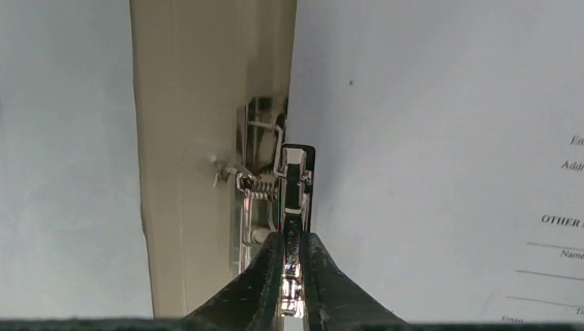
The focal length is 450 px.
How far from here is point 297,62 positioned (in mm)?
145

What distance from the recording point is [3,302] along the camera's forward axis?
19.6cm

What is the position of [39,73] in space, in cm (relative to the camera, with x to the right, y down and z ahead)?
(-8.8, -3.2, 15.4)

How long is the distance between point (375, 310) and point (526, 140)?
10.0 cm

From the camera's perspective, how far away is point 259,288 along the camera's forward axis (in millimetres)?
93

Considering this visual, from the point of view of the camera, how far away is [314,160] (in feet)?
0.518

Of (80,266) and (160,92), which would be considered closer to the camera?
(160,92)

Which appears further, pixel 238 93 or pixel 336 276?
pixel 238 93

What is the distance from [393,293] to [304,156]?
7.0 centimetres

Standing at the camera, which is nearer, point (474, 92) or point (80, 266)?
point (474, 92)

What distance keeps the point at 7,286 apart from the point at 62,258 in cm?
3.4

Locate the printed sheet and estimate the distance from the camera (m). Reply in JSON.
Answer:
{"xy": [473, 97], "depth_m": 0.145}

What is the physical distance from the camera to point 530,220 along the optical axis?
0.161 m

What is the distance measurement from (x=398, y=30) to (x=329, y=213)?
6.8 cm

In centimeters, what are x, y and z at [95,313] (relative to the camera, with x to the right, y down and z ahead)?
(-8.9, 6.7, 19.4)

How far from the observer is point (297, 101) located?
151mm

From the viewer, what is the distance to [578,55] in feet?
0.451

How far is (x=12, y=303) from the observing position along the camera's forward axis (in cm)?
19.5
